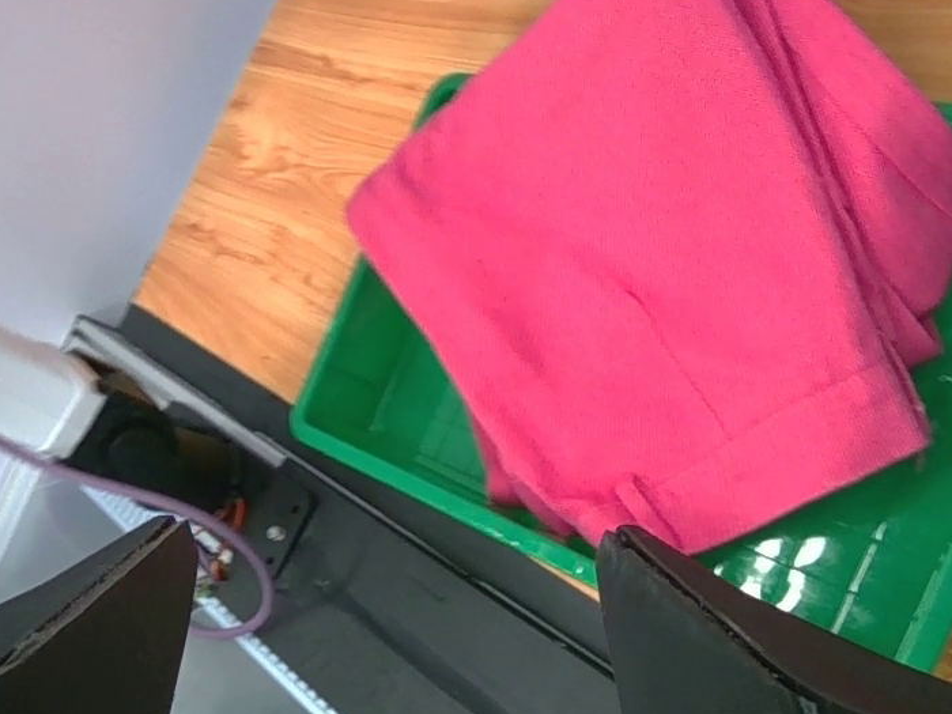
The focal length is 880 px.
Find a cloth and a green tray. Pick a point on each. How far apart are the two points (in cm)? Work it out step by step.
Cloth: at (664, 226), depth ≈ 42.3 cm
Green tray: at (864, 562), depth ≈ 38.9 cm
Gap in the image plane ≈ 17.7 cm
Depth gap = 42.3 - 38.9 = 3.4 cm
Straight-line distance = √(gap in the image plane² + depth gap²) = √(17.7² + 3.4²) = 18.0 cm
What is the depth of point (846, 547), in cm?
39.6
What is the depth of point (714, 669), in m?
0.095
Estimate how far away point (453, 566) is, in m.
0.534
